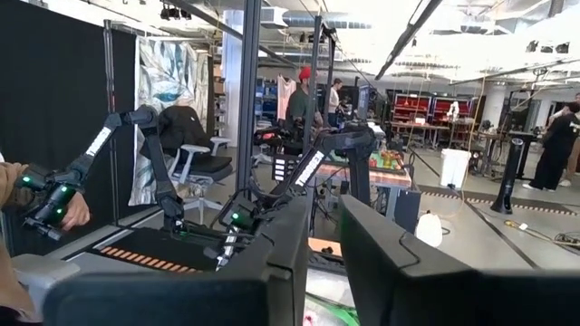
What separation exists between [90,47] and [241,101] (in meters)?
2.132

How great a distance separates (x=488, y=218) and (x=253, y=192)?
3979mm

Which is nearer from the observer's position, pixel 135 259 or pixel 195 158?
pixel 135 259

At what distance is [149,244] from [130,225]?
16.48 inches

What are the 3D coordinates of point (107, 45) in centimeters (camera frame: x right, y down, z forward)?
(-146.4, -93.7, 235.4)

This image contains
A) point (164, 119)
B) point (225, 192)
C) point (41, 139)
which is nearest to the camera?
point (41, 139)

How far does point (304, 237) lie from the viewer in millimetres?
80

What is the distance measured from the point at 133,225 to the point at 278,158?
5.115 feet

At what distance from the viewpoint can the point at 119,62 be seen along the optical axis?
248.9 cm

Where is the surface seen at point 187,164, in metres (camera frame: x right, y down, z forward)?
(-0.933, 0.025, 2.703)

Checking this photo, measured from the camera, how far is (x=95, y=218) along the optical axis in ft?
8.176

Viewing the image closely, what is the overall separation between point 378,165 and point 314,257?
1.610 m

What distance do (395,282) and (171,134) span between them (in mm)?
2896

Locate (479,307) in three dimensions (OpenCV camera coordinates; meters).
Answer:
(0.026, 0.020, 0.039)

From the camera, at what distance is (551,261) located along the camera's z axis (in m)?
2.811

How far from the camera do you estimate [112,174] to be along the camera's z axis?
2.606 metres

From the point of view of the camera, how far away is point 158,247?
95.76 inches

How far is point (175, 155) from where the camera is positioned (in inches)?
111.24

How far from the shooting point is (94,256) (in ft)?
7.238

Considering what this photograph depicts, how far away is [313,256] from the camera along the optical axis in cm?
85.1

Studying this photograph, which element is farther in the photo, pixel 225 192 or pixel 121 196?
pixel 225 192

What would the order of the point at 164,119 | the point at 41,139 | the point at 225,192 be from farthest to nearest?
1. the point at 225,192
2. the point at 164,119
3. the point at 41,139

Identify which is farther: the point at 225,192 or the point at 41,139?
the point at 225,192
